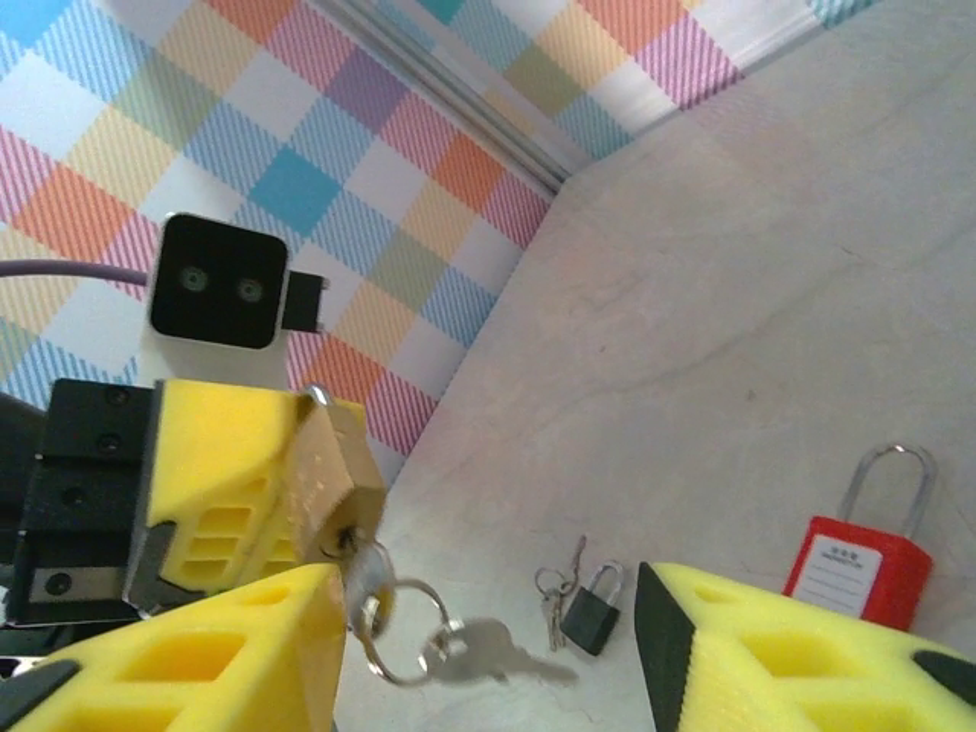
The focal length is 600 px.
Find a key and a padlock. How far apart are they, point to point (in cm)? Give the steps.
Key: at (465, 651), depth ≈ 42.4 cm
Padlock: at (587, 624), depth ≈ 33.3 cm
Gap across the image ≈ 9.2 cm
Depth gap = 42.4 - 33.3 = 9.1 cm
Total distance = √(gap across the image² + depth gap²) = √(9.2² + 9.1²) = 12.9 cm
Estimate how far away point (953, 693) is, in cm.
5.7
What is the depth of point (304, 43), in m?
0.773
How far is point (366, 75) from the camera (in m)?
0.805
